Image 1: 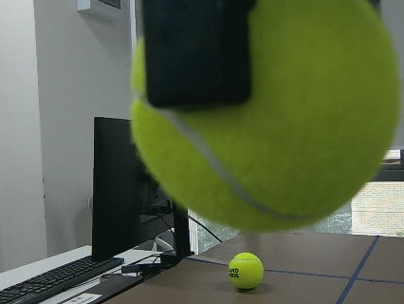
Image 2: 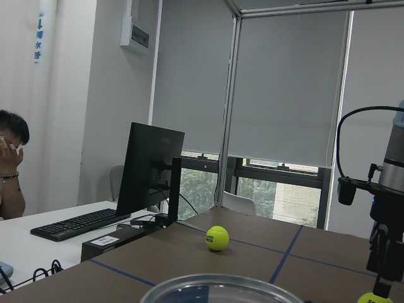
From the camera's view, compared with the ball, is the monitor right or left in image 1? left
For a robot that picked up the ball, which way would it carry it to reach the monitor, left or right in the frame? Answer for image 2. left
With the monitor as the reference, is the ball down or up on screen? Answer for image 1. down
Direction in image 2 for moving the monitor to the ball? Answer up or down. down
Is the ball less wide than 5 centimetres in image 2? no
